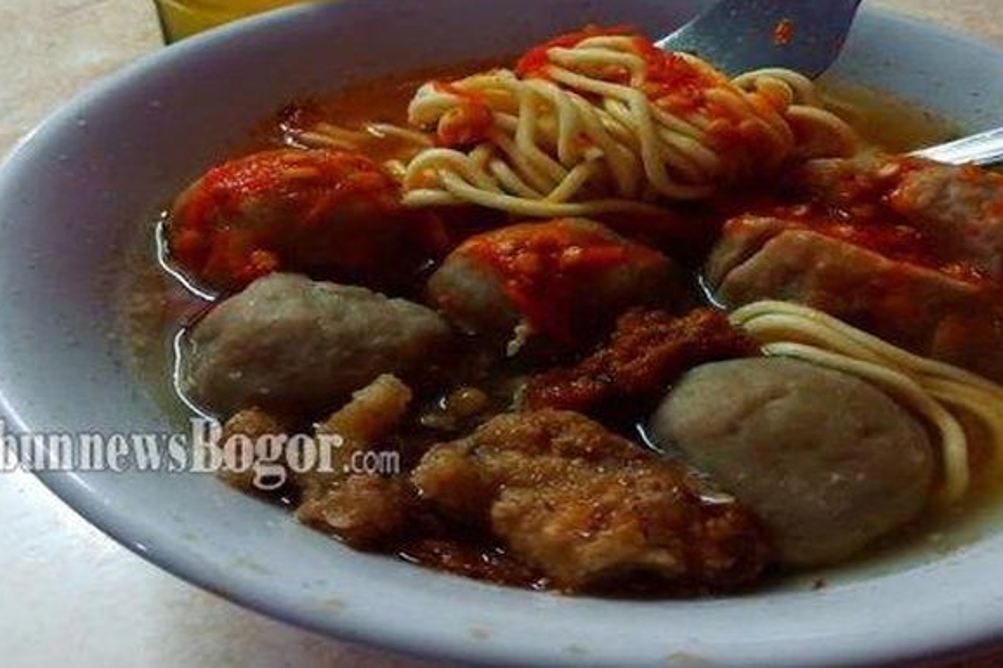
- Along the viewing direction, how far away is the meatball at (915,261)? Measure in millimeters.
- 355 millimetres
- What is the real-world size of the yellow noodle at (611,136) at its longest? Measure in millimeters.
- 75 millimetres
- What's the depth to the fried meatball at (589,507)? Measure in millimeters.
- 302 millimetres
- What is the true length of the meatball in broth at (800,451), not its size in pixels? Measure in millimeters.
- 38 millimetres
